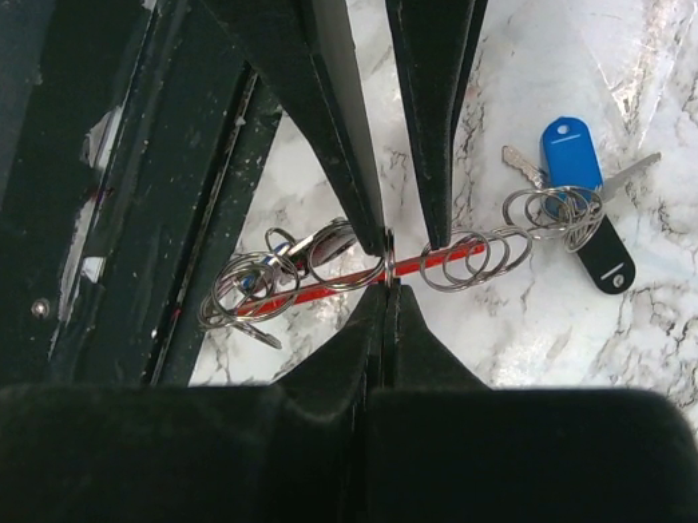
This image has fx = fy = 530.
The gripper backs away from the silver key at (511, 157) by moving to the left.
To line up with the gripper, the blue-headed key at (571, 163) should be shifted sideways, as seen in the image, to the left.
